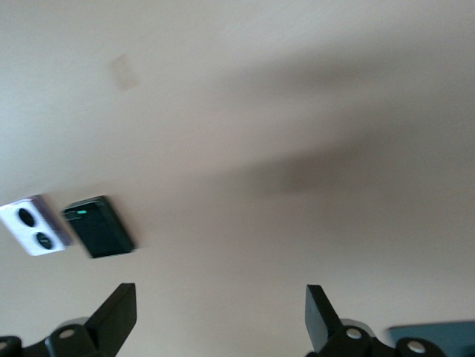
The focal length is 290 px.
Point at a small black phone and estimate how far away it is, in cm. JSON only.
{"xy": [98, 226], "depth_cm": 37.3}
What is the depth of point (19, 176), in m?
0.39
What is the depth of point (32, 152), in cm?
35.9
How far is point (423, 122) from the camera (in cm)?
23.7
